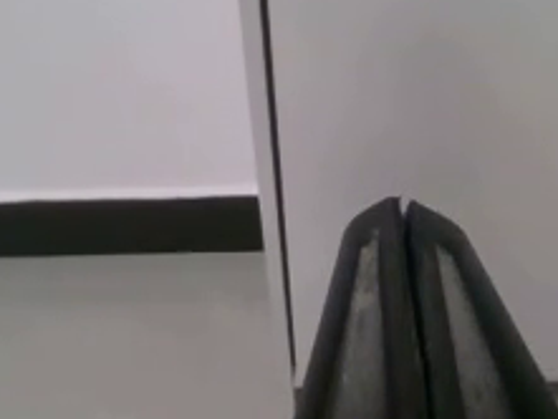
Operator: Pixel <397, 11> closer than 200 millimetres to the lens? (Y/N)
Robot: N
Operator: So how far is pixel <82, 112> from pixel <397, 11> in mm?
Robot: About 397 millimetres
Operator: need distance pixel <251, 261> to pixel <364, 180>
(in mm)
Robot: About 360 millimetres
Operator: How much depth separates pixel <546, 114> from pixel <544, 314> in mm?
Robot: About 101 millimetres
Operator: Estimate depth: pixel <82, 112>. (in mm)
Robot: About 680 millimetres
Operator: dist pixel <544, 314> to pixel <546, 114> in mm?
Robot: About 151 millimetres
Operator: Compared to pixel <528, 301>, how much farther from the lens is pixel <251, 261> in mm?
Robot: About 283 millimetres
